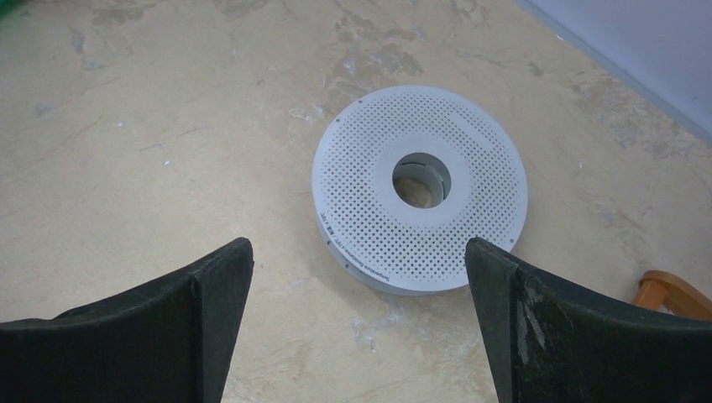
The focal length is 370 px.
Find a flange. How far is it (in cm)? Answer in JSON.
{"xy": [411, 138], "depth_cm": 34.4}
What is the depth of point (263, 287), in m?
0.356
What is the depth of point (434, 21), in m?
0.472
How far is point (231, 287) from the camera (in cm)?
12.4
